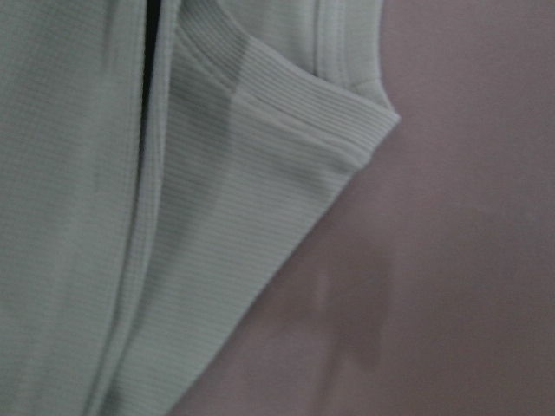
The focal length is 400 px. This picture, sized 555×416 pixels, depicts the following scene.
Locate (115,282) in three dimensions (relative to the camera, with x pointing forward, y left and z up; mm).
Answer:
(144, 58, -27)

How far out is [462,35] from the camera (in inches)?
6.71

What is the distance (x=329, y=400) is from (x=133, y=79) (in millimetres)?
150

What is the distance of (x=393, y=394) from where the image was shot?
17.8 cm

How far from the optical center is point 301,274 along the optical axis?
0.163m

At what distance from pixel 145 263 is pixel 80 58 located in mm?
74

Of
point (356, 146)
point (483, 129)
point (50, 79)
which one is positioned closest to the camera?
point (50, 79)

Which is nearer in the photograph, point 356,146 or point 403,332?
point 356,146

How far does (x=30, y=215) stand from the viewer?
0.134 metres

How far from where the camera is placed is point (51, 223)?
137 millimetres

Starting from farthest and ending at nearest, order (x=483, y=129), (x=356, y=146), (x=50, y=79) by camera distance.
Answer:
1. (x=483, y=129)
2. (x=356, y=146)
3. (x=50, y=79)

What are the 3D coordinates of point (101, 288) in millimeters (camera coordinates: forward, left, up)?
(143, 63, -29)

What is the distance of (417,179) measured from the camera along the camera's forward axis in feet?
0.564

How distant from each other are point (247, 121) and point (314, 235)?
0.053 m

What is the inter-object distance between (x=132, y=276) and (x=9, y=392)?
0.187 feet

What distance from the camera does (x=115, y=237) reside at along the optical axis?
14.2cm

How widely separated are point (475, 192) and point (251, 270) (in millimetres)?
106

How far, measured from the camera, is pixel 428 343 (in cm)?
18.0

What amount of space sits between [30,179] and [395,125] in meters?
0.138

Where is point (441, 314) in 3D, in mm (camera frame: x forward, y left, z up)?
(180, -73, -48)

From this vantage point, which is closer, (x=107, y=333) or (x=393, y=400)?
(x=107, y=333)

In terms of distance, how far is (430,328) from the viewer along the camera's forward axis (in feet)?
0.590

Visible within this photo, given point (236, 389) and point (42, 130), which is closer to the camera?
point (42, 130)
